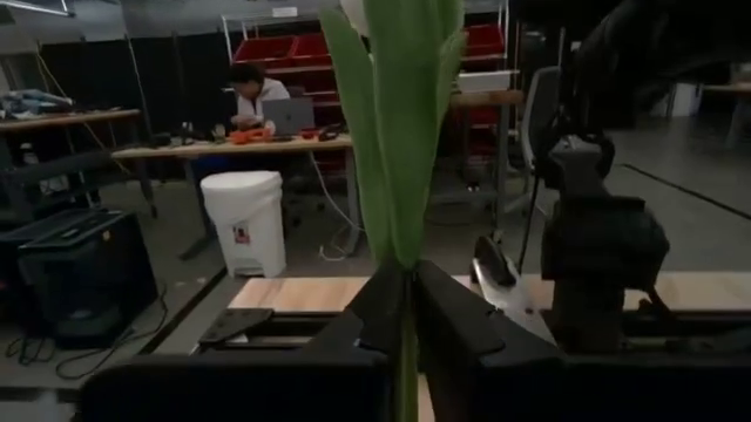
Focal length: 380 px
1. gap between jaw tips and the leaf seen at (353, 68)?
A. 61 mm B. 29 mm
A
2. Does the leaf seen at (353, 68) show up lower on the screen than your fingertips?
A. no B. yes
A
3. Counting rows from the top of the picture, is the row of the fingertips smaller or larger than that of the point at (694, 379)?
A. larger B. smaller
B
